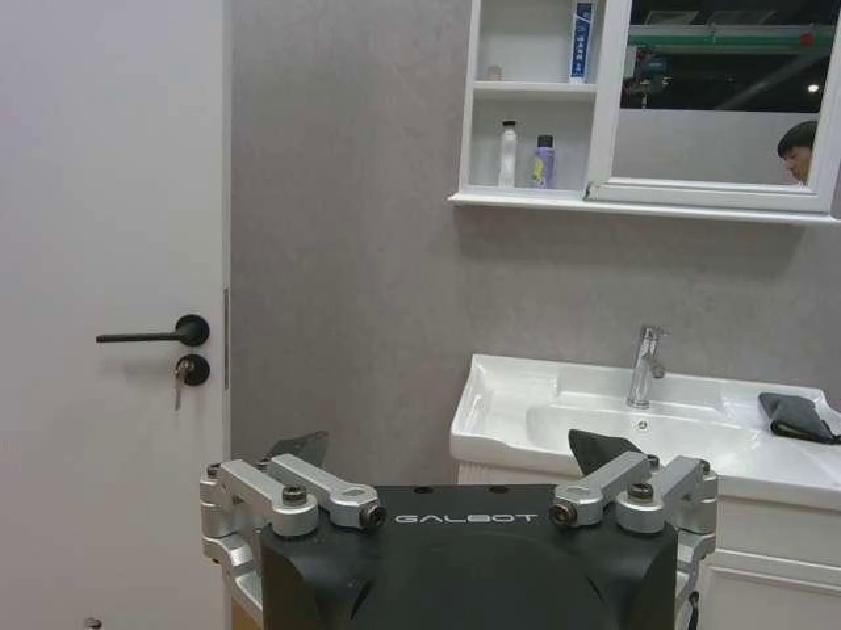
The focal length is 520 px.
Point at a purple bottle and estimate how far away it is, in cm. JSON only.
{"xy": [544, 156], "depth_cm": 26.8}
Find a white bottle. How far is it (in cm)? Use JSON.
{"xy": [509, 137], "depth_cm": 26.6}
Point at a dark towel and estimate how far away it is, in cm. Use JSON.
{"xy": [793, 414], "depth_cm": 24.9}
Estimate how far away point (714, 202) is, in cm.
25.2
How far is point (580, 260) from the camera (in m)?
0.278
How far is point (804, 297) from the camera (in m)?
0.263
